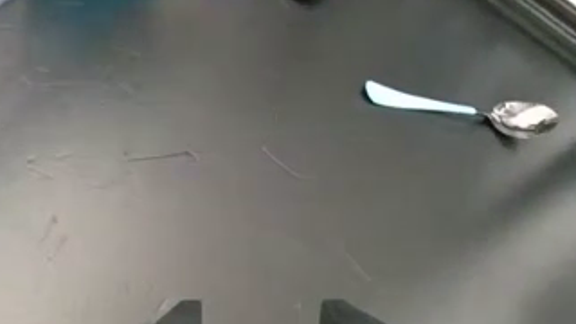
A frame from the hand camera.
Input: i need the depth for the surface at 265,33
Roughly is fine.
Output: 40 cm
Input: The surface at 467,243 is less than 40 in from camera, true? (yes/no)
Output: yes
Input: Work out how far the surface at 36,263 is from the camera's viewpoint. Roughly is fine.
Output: 23 cm
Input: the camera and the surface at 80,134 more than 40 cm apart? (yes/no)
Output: no
